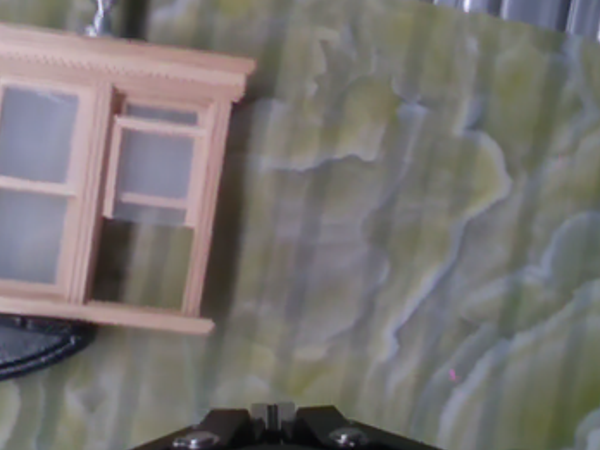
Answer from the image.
Distance of the spot at (66, 185) from the lens?
=> 40.8 cm.
Estimate, in the real 3D scene, the distance from the spot at (26, 9) to the spot at (31, 104).
=> 5.5 cm.
Quick check: how far is the spot at (562, 299) from the spot at (66, 185)?
=> 28.0 cm.
Let me know the depth of the spot at (480, 449).
=> 44.0 cm.
Estimate the distance between the camera and the spot at (26, 9).
=> 41.9 cm.
Measure the spot at (154, 147) to the spot at (269, 354), straight line.
=> 13.0 cm.
Compute the depth of the spot at (154, 147) in camera coordinates.
=> 41.7 cm.
